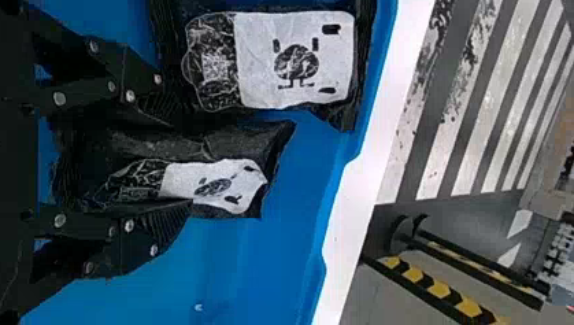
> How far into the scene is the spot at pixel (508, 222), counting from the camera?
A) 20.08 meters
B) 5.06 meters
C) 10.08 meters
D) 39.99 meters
B
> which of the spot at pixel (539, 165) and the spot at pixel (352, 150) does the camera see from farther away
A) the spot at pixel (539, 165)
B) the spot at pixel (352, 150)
A
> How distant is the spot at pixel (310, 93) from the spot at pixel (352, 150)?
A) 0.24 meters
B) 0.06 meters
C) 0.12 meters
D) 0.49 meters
B
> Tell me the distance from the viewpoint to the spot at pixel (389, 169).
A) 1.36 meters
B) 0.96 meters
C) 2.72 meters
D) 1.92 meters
D
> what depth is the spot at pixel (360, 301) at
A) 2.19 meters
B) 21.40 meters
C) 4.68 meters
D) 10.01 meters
A
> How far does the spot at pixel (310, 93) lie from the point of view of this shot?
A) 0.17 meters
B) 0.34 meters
A
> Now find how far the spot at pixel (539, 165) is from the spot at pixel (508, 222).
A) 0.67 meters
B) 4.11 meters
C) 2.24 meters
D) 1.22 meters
D
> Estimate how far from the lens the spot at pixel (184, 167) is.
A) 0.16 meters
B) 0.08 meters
A
